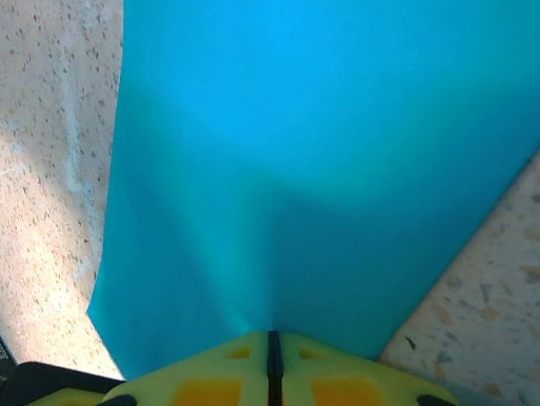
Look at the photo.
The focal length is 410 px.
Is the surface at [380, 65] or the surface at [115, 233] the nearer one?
the surface at [380, 65]
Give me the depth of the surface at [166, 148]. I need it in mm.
105 millimetres
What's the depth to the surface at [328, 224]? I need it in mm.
75 millimetres
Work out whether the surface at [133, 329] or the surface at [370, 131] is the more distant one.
the surface at [133, 329]
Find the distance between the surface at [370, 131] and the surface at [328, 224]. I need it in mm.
19 millimetres
